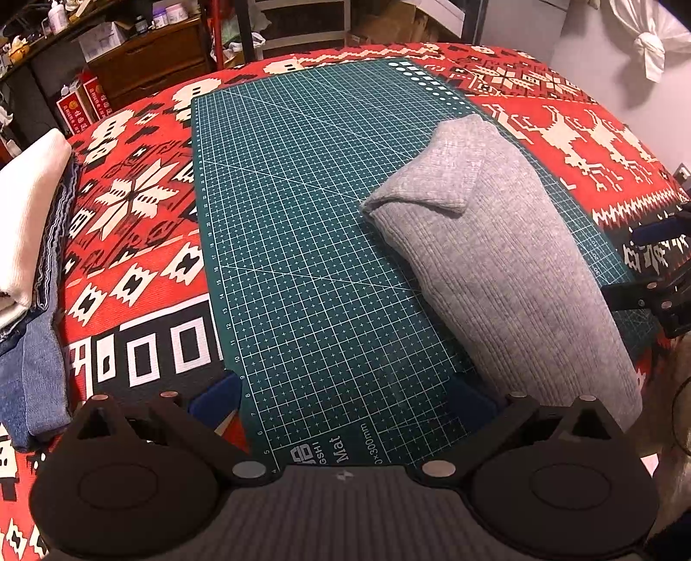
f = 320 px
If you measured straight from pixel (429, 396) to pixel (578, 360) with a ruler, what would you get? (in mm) Approx. 79 millimetres.
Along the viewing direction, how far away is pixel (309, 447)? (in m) Approx. 0.143 metres.
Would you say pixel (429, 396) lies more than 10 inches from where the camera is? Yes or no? No.
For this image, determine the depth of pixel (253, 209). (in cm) Approx. 21.2 centimetres.
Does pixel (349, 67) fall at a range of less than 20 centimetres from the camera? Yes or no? No.
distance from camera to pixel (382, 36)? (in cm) Approx. 102.1 centimetres.
